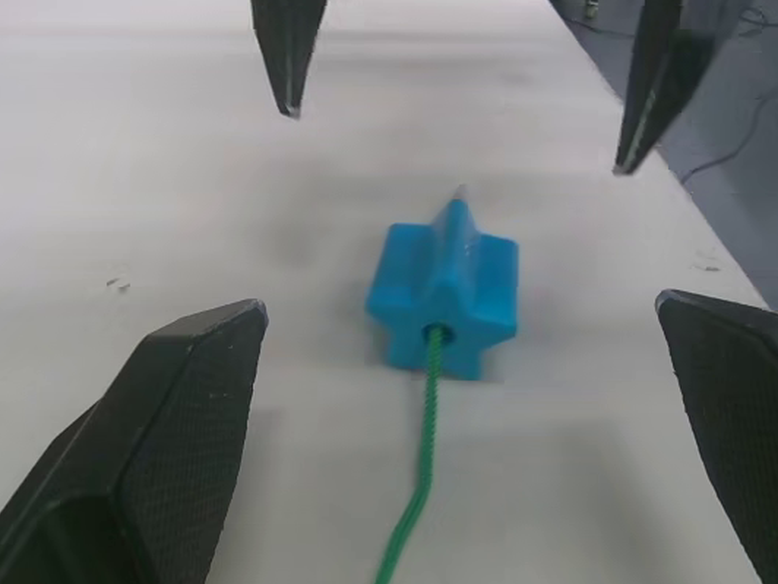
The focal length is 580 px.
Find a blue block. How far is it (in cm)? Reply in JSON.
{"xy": [445, 274], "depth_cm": 11.8}
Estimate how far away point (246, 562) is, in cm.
10.2
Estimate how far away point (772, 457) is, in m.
0.07
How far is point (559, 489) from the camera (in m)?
0.12
